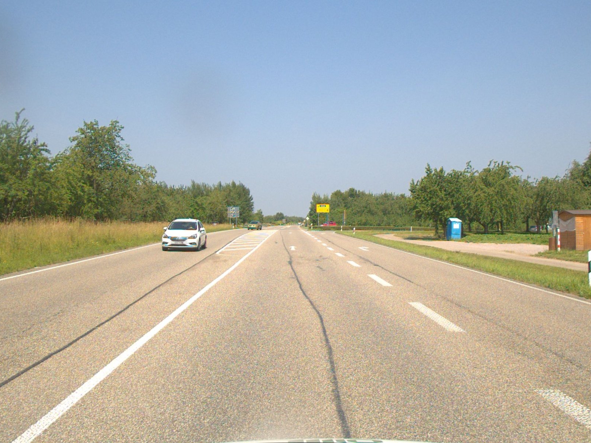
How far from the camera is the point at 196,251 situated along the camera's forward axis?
28.4 meters

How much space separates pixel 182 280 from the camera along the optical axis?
15114mm

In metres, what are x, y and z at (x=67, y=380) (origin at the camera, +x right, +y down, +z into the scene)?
(-2.13, 1.42, 5.61)

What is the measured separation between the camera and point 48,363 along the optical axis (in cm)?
629

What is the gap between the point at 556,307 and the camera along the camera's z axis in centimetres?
1080

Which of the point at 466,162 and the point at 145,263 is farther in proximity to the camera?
the point at 466,162

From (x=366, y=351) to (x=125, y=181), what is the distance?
54384 millimetres

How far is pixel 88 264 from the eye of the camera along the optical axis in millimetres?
20176

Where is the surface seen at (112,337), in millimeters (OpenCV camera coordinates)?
(-2346, 1423, 7706)

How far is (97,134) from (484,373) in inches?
2216

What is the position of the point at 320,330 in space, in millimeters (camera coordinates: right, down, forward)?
(352, 1442, 8250)

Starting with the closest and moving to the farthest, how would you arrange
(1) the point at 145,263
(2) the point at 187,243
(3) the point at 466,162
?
(1) the point at 145,263
(2) the point at 187,243
(3) the point at 466,162

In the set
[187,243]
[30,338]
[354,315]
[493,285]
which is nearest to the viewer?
[30,338]

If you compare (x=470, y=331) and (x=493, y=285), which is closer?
(x=470, y=331)

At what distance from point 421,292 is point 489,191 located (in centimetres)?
5505

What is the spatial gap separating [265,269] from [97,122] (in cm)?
4566

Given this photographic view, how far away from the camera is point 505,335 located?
8.05 m

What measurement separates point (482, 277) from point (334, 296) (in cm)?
645

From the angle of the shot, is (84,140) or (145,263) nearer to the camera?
(145,263)

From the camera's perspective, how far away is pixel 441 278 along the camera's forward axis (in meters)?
16.1

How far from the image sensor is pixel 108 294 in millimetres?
12142

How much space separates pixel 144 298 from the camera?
1147cm

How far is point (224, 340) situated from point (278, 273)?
9921 mm
